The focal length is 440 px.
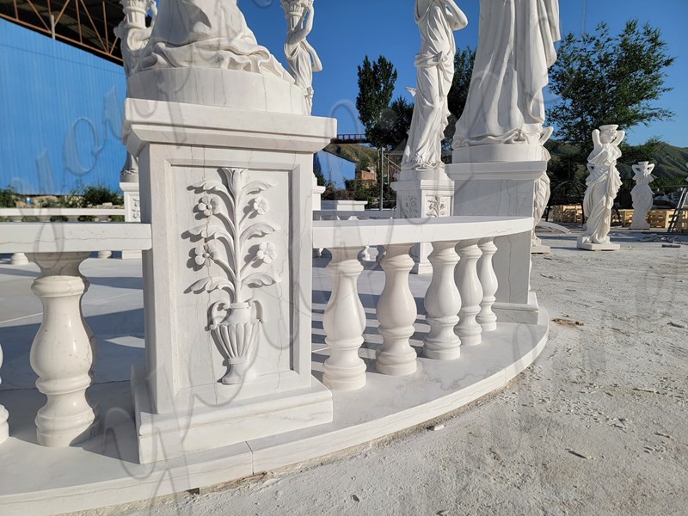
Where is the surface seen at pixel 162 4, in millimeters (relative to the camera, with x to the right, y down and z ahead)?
(-657, -915, 1602)

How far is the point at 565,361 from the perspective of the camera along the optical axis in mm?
2783

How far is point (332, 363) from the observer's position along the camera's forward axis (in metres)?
2.08

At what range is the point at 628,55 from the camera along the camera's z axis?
21984 mm

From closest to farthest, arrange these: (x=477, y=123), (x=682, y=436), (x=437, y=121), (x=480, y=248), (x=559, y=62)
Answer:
(x=682, y=436) < (x=480, y=248) < (x=477, y=123) < (x=437, y=121) < (x=559, y=62)

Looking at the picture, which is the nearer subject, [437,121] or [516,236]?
[516,236]

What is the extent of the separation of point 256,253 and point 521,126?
2659 mm

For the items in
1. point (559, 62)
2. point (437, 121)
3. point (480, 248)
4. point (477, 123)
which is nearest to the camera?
point (480, 248)

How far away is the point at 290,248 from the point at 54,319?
86cm

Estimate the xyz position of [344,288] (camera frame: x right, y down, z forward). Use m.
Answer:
(0.00, 0.14, 2.02)

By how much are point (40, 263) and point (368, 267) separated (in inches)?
208

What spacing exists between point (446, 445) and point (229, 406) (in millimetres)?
875

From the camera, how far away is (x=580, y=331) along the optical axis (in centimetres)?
347

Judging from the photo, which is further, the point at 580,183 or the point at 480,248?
the point at 580,183

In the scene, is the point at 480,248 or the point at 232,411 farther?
the point at 480,248

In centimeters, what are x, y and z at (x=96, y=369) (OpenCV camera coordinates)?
(-135, 61, 242)

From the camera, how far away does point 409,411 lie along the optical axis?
189cm

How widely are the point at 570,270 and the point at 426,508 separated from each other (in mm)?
6564

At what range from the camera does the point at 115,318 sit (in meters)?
3.52

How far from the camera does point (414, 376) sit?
2238mm

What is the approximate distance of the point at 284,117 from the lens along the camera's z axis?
154 cm

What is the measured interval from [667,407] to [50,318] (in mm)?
2731

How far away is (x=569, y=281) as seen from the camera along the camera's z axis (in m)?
5.94
